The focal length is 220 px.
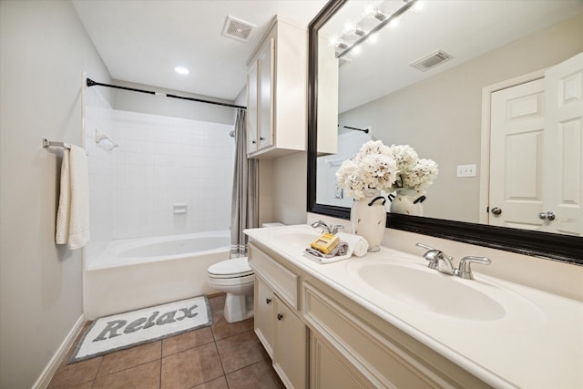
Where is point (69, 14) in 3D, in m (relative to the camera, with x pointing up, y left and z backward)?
(1.26, 1.55, -1.53)

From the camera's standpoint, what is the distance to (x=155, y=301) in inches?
80.7

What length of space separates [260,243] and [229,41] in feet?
5.89

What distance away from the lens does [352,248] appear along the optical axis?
36.8 inches

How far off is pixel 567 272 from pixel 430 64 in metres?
0.89

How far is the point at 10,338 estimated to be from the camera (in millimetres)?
990

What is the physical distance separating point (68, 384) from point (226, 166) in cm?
255

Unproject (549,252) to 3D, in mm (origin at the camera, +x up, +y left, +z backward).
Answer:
(-169, -749, -635)

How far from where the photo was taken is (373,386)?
0.60 m

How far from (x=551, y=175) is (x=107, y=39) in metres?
3.01

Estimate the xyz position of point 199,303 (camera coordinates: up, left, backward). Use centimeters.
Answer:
(-105, 88, -210)

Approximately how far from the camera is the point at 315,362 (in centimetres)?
87

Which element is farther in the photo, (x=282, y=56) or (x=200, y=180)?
(x=200, y=180)

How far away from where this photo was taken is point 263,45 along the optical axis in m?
1.85

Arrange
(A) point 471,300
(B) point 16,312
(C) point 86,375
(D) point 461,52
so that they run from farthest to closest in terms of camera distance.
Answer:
(C) point 86,375
(B) point 16,312
(D) point 461,52
(A) point 471,300

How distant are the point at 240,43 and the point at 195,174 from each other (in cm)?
179

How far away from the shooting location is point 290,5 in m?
1.56

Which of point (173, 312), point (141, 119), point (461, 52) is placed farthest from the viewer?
point (141, 119)

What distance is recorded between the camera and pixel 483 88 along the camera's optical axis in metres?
0.80

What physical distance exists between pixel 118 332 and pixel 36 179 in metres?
1.25

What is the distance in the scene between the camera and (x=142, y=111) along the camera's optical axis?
281 centimetres

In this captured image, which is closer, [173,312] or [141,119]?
[173,312]

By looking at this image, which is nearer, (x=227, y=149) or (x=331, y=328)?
(x=331, y=328)
